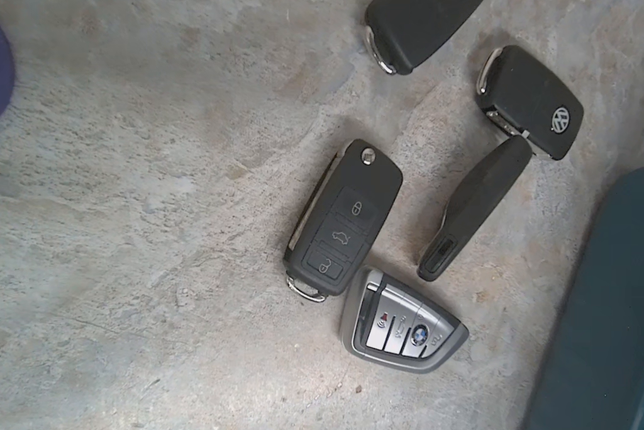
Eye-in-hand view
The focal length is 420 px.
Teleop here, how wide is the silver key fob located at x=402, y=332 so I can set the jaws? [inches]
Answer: 1.4 in
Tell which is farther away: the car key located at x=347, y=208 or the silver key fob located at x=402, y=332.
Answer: the silver key fob
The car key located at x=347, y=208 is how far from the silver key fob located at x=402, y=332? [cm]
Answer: 6.7 cm
